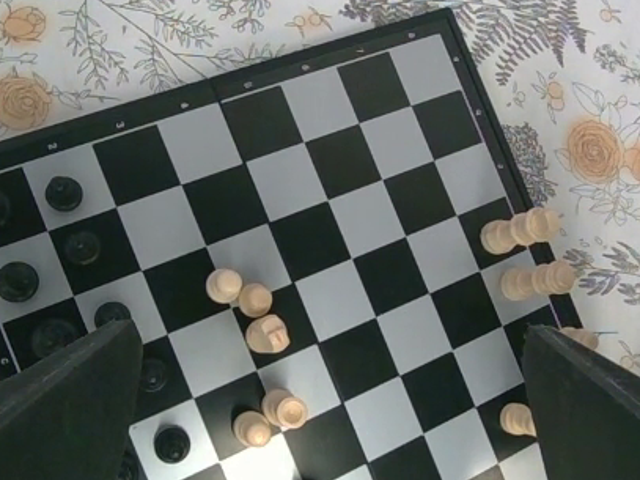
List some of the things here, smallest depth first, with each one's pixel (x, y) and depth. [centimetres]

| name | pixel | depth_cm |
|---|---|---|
| beige wooden chess piece | [268, 334] | 28.6 |
| beige wooden chess piece | [280, 408] | 28.9 |
| beige wooden chess piece | [252, 428] | 29.3 |
| black chess piece | [63, 194] | 29.4 |
| beige wooden chess piece | [222, 285] | 29.6 |
| beige wooden chess piece | [255, 299] | 29.8 |
| black chess piece | [80, 247] | 29.9 |
| black chess piece | [170, 444] | 30.0 |

